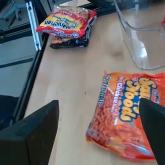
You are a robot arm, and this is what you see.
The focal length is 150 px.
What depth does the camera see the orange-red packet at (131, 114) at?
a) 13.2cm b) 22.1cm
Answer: b)
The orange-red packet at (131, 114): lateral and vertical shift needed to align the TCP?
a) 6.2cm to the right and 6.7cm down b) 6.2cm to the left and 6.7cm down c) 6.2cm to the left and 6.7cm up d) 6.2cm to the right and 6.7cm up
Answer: a)
